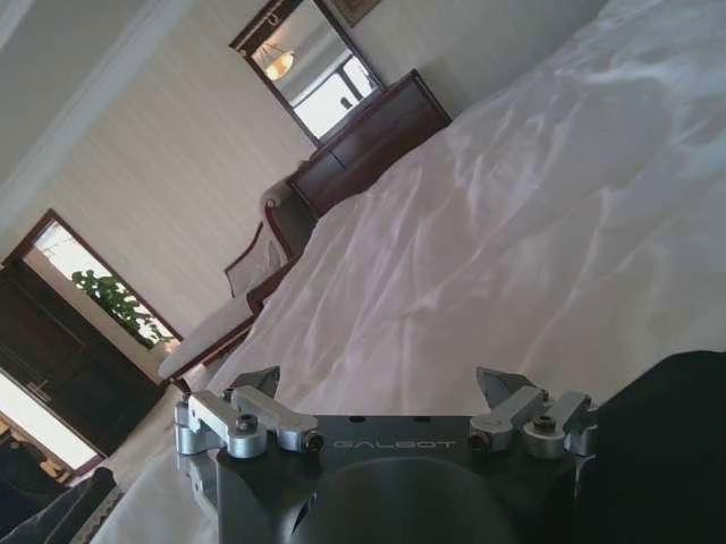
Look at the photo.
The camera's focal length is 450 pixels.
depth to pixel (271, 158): 3.6 metres.
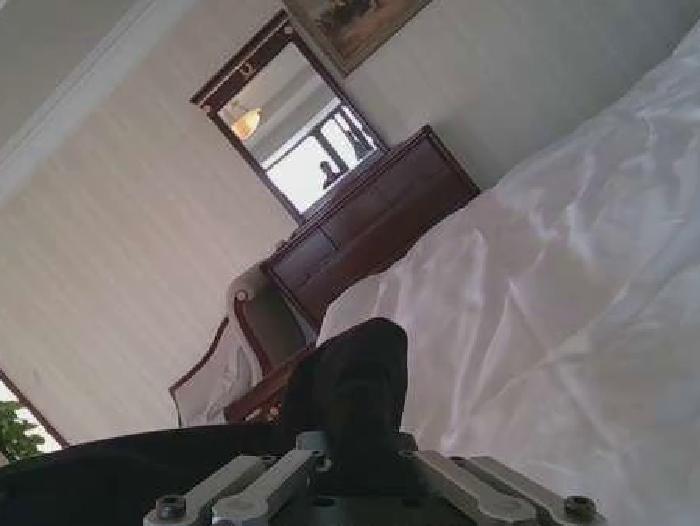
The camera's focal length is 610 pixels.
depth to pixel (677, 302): 0.5 metres.
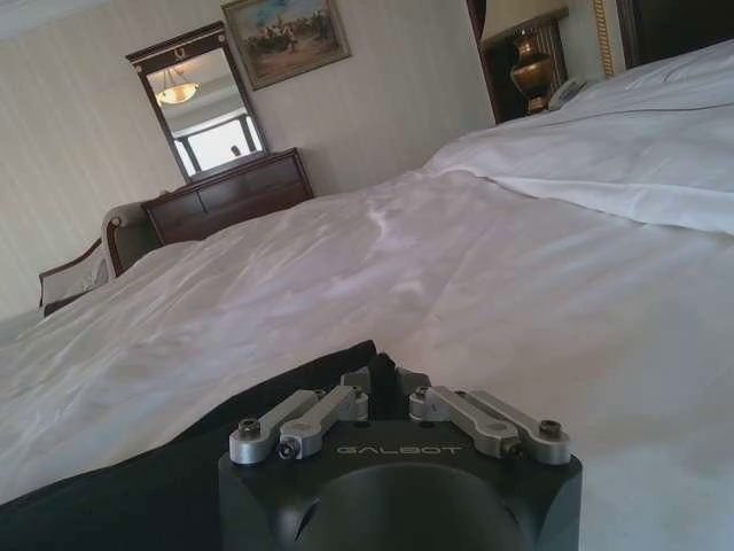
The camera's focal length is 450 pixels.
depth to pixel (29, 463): 0.4 metres.
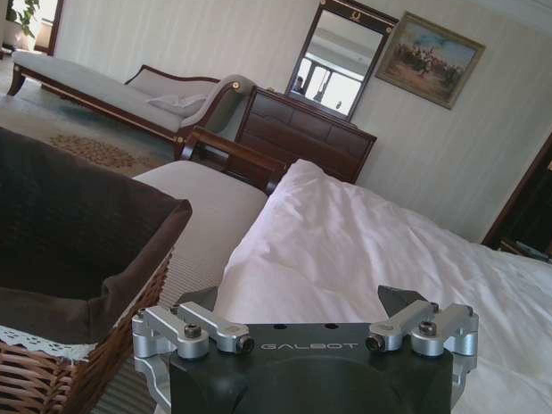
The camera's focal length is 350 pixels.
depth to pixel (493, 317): 0.8 metres.
